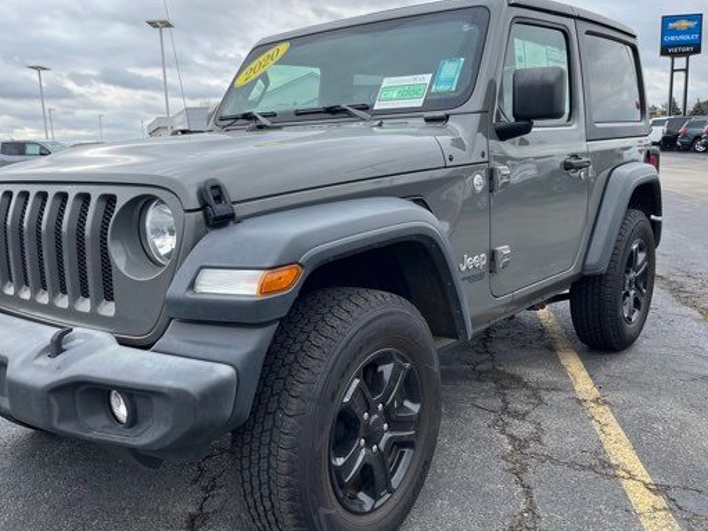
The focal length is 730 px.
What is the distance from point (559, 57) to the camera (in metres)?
3.88

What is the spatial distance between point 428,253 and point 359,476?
82cm

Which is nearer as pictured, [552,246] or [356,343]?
[356,343]

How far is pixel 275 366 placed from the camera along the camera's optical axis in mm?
2122

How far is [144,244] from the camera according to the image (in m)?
2.19

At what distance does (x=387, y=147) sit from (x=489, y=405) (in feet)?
5.66

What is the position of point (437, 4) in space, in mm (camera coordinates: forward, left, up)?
(3476, -390, 1226)

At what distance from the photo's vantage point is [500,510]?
2730 millimetres

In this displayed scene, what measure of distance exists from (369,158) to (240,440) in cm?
106

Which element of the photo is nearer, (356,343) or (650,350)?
(356,343)

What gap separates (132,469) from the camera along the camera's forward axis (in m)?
3.05

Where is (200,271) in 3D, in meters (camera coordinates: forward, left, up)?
(2.03, 0.43, -0.02)

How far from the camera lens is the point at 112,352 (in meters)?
2.00

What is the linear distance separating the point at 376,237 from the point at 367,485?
0.85 meters

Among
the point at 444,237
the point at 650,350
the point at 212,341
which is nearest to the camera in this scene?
the point at 212,341

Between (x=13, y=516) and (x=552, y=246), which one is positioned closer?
(x=13, y=516)

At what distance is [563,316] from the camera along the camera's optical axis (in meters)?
5.71

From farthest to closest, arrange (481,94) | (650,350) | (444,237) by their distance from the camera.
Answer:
(650,350)
(481,94)
(444,237)

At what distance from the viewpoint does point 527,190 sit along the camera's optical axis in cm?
339

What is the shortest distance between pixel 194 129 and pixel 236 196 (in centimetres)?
194

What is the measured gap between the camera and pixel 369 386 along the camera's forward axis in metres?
2.43

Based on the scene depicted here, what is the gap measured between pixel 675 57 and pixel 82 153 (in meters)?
59.4

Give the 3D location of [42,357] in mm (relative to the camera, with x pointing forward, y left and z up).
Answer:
(2071, 908, -266)
